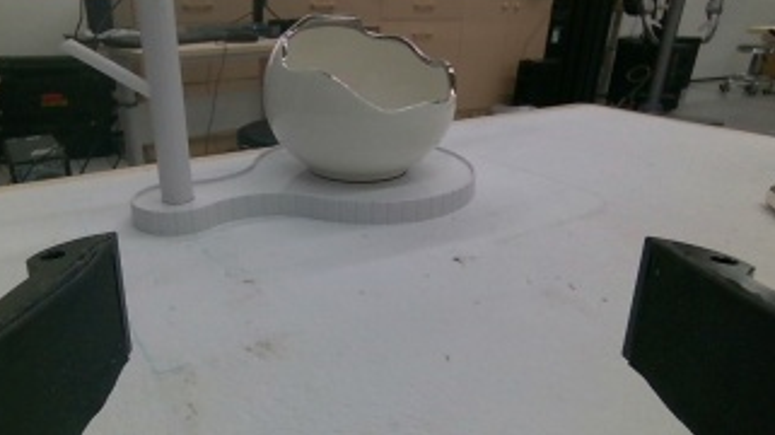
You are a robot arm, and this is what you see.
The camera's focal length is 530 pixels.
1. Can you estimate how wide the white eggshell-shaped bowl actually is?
0.126 m
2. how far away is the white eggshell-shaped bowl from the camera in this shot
0.326 m
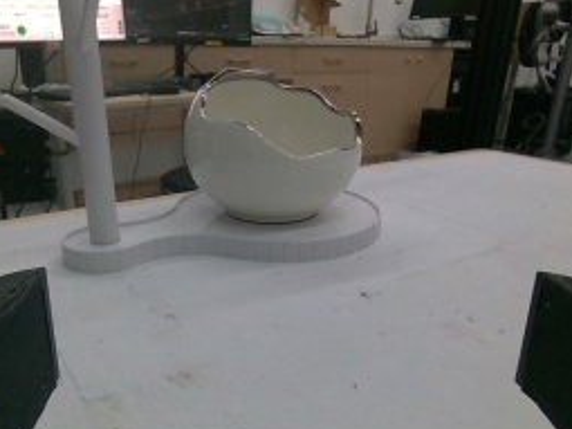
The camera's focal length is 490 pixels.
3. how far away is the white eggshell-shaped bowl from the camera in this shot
0.320 m
